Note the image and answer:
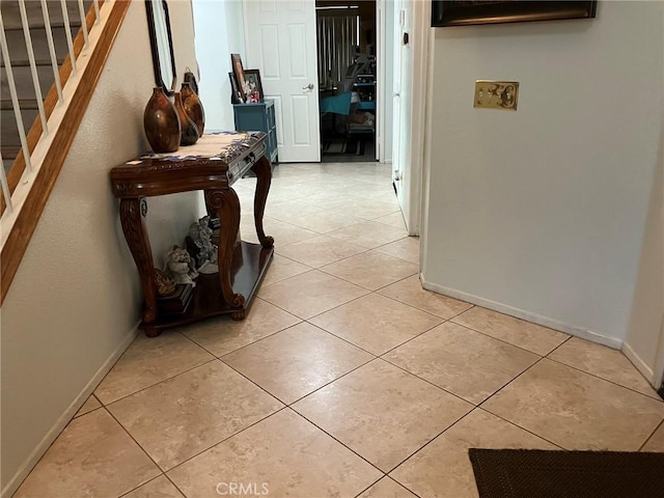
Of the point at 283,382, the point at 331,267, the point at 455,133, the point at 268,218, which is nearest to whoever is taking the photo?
the point at 283,382

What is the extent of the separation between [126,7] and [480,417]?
2.32m

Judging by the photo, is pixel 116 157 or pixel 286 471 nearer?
pixel 286 471

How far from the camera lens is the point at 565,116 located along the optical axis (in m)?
2.14

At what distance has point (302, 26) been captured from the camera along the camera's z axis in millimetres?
6094

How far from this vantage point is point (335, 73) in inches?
395

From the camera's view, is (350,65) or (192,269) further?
(350,65)

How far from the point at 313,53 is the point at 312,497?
5.62m

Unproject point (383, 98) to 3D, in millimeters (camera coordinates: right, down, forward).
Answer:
(628, -1845, 6309)

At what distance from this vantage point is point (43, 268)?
68.2 inches

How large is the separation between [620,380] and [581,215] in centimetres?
68

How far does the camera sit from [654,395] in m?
1.92

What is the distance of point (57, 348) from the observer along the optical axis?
181cm

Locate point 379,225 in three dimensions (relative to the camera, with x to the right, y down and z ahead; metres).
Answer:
(0.37, -0.18, 4.01)

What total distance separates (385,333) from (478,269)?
0.61 metres

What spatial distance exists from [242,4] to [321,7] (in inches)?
158

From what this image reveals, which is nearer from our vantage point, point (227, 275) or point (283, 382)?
point (283, 382)

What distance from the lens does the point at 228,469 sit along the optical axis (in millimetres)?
1623

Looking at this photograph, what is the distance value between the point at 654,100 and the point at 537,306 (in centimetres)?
100

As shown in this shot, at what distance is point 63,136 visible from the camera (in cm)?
185

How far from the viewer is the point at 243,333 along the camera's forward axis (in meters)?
2.45

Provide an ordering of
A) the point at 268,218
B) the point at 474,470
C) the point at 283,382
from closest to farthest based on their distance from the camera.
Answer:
the point at 474,470, the point at 283,382, the point at 268,218

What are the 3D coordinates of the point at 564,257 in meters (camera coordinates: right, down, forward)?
(1.03, 0.04, 2.29)
